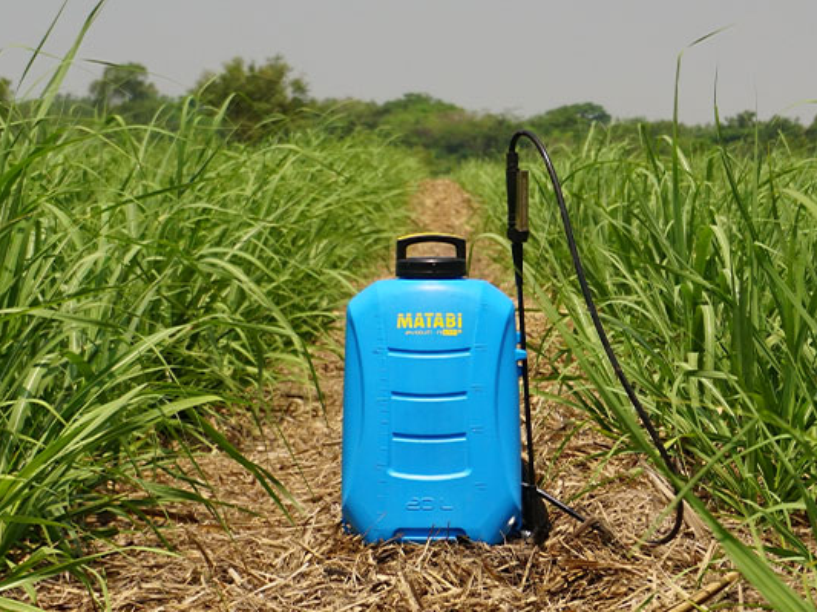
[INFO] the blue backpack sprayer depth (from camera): 1.97 metres
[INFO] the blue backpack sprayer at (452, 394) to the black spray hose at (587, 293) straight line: 0.29 metres
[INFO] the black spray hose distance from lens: 1.94 metres
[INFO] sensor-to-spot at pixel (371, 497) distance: 2.02 metres
